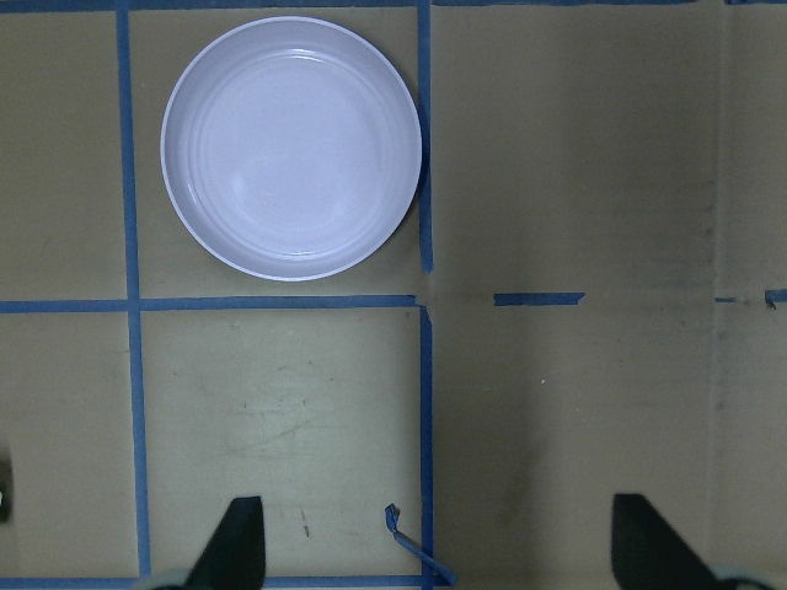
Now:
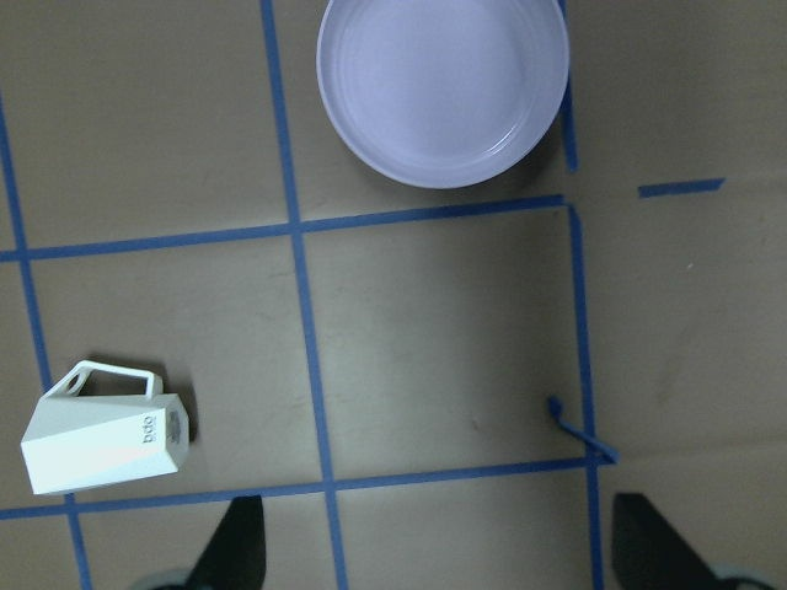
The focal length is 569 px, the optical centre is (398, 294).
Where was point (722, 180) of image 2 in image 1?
[581, 294]
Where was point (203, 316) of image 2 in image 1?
[27, 389]
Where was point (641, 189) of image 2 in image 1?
[497, 297]
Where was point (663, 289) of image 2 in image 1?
[515, 402]
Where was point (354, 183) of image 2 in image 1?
[199, 265]
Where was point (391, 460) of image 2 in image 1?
hidden
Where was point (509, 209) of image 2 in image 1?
[359, 306]
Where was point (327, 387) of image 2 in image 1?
[153, 476]
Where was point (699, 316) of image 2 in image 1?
[551, 434]
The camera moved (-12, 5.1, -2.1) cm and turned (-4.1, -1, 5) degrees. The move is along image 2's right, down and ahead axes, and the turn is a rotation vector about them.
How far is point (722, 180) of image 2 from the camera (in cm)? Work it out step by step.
In image 1: (581, 294)
Lens distortion: small
Without the rotation = (581, 294) rotated by (4.1, 1, -5) degrees = (590, 237)
Disparity in x = 590 - 722 = -132 px
Pixels from centre = 590 - 398 = 192 px
Depth = (focal length · move right - pixels from centre · move ahead) / disparity = (569 · (-12) - 192 · (-2.1)) / (-132) = (-6828 - (-403.2)) / (-132) = -6424.8 / (-132) = 48.7 cm
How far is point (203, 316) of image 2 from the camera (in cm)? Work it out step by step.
In image 1: (27, 389)
Lens distortion: small
Without the rotation = (27, 389) rotated by (4.1, 1, -5) degrees = (53, 378)
Disparity in x = 53 - 203 = -150 px
Pixels from centre = 53 - 398 = -345 px
Depth = (focal length · move right - pixels from centre · move ahead) / disparity = (569 · (-12) - (-345) · (-2.1)) / (-150) = (-6828 - 724.5) / (-150) = -7552.5 / (-150) = 50.4 cm
